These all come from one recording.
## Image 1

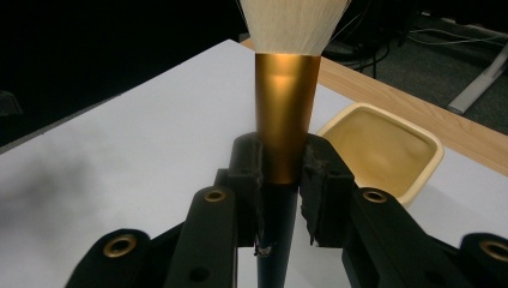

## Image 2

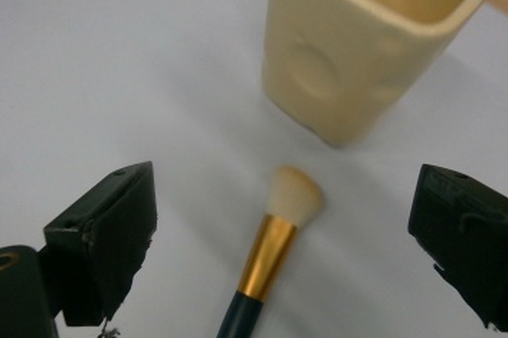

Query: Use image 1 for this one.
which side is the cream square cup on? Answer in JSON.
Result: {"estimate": "right"}
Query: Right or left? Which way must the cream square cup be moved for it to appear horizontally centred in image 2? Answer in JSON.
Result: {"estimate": "left"}
